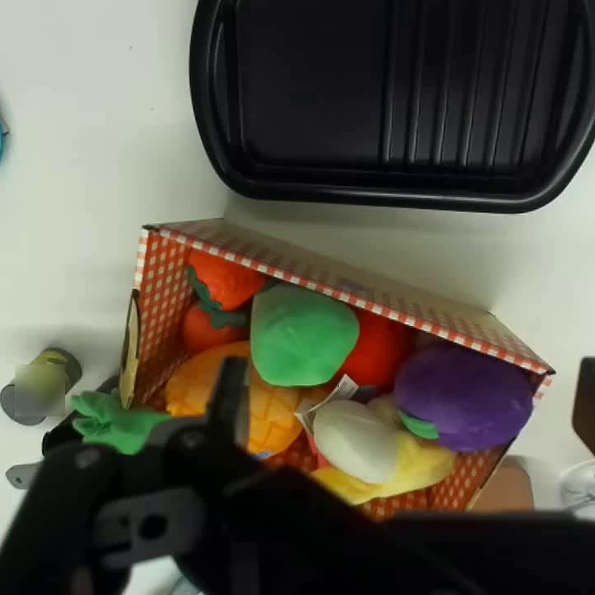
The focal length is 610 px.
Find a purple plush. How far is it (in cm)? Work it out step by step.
Location: (464, 393)
Endpoints: (397, 377), (525, 422)
Size in pixels = sqrt((525 - 397)**2 + (422 - 377)**2) = 136 px
True size ~ 8.1 cm
Depth = focal length * true size / size in pixels = 610 * 8.1 / 136 = 36.3 cm
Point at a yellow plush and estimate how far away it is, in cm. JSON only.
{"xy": [424, 457], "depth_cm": 39.7}
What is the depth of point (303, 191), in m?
0.420
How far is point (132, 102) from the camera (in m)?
0.442
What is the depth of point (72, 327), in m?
0.548
